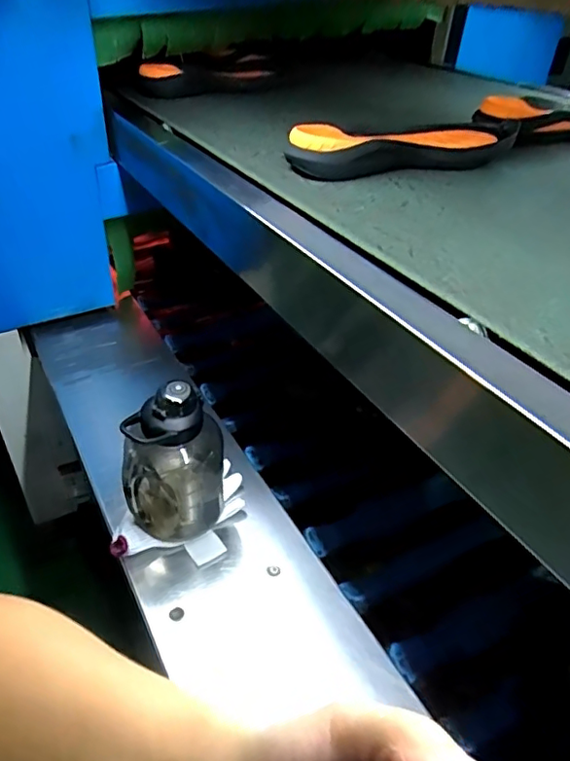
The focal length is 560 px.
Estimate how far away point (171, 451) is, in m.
0.672
